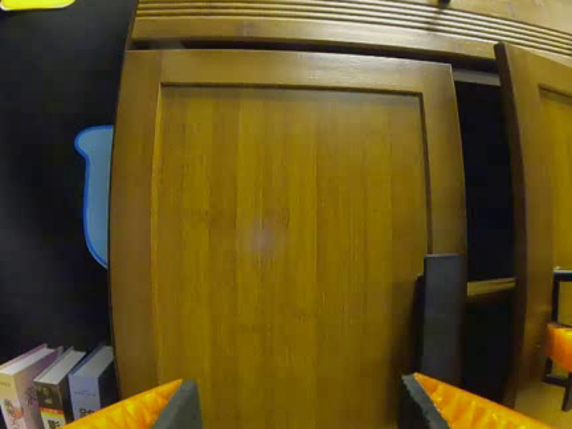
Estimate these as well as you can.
[request] From where this photo was taken, how far away is point 220,62 (cm)?
[reply] 31.3 cm.
[request] quick q: the shoe cabinet at 376,4 under 14 cm from the cam? Reply YES or NO.
[reply] NO.
[request] From the camera's point of view, how much farther is point 103,126 than point 137,297 (cm)?
[reply] 41.7 cm.
[request] How far is the shelf at 490,286 from where the picture was taken (cm)?
[reply] 32.6 cm.
[request] Tell me the distance from the viewpoint to point 184,7. (Unit: cm)
[reply] 31.3 cm.
